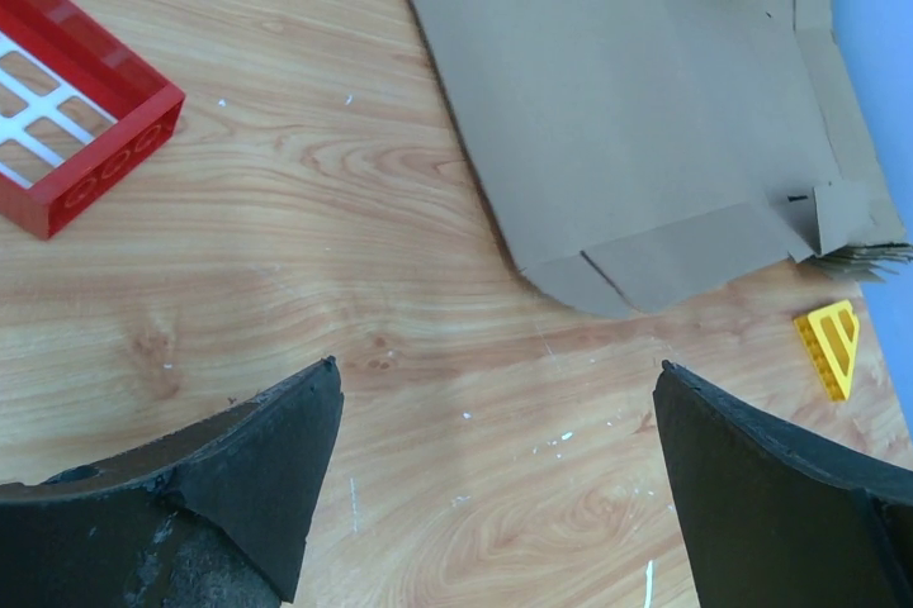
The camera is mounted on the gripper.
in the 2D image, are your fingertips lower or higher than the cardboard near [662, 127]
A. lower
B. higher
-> A
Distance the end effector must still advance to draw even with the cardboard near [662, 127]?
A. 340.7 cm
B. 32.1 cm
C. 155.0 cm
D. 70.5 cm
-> B
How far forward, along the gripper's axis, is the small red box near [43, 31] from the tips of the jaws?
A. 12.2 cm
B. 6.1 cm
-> A
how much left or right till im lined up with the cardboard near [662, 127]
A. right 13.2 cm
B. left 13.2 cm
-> A
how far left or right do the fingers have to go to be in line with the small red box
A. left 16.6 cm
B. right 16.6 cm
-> A
